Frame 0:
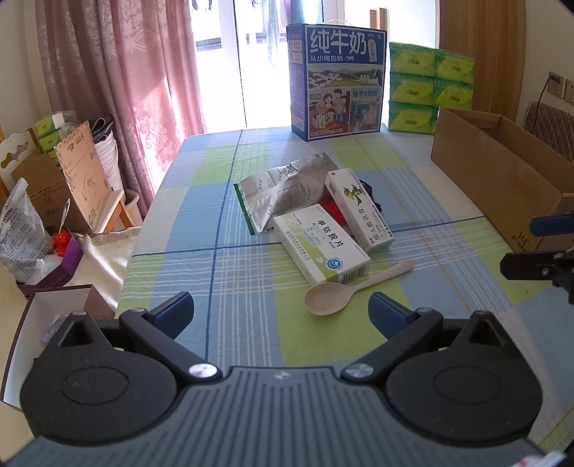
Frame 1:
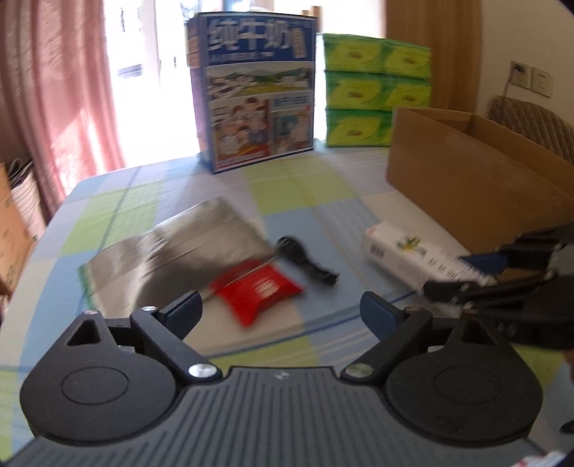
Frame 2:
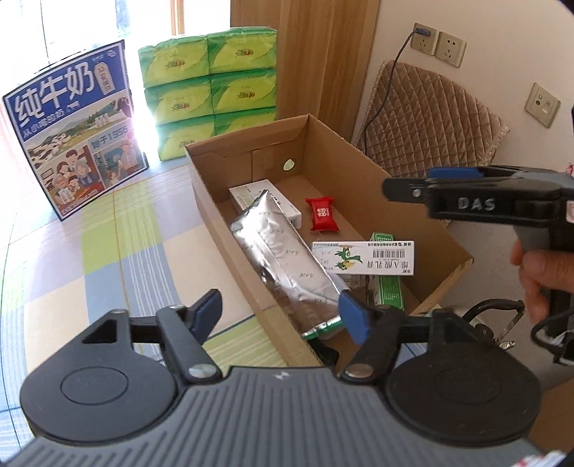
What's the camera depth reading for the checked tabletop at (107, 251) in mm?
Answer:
The checked tabletop at (107, 251) sits about 368 mm away.
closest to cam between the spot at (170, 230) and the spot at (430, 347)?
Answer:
The spot at (430, 347) sits closer.
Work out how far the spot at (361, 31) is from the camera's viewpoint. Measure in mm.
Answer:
The camera is 629 mm from the spot at (361, 31).
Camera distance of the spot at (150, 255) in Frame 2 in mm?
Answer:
The spot at (150, 255) in Frame 2 sits about 372 mm away.
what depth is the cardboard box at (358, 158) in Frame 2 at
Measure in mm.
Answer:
The cardboard box at (358, 158) in Frame 2 sits about 356 mm away.
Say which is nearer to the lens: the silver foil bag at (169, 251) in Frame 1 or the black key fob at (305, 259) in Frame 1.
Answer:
The silver foil bag is closest.
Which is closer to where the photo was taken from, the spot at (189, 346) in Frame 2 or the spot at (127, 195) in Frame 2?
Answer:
The spot at (189, 346) in Frame 2, I think.
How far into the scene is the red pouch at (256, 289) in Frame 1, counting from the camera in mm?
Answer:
Roughly 217 mm from the viewpoint.
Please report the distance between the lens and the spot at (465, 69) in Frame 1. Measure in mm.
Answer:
Depth: 630 mm.
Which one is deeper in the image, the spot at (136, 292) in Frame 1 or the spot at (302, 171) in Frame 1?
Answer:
It's the spot at (302, 171) in Frame 1.
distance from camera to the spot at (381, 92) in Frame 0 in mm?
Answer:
The camera is 579 mm from the spot at (381, 92) in Frame 0.
